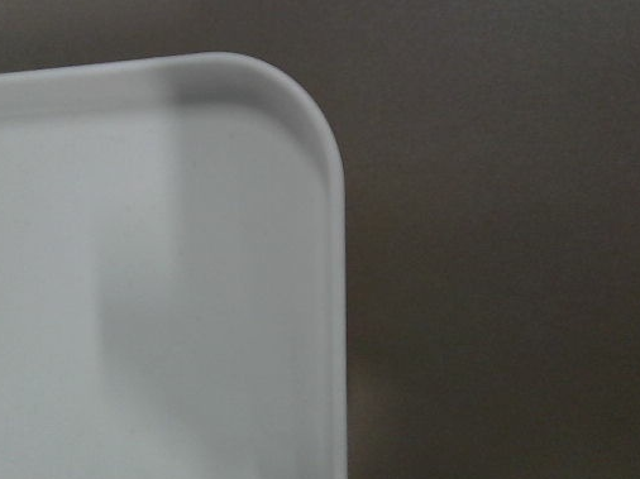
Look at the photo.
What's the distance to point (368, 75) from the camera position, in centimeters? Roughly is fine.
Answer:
21 cm
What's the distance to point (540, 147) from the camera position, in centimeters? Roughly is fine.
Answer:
20 cm
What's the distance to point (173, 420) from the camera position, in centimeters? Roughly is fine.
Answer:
19 cm
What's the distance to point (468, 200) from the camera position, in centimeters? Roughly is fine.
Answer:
21 cm
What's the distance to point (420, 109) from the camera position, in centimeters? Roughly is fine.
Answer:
21 cm
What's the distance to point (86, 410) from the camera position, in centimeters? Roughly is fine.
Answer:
19 cm
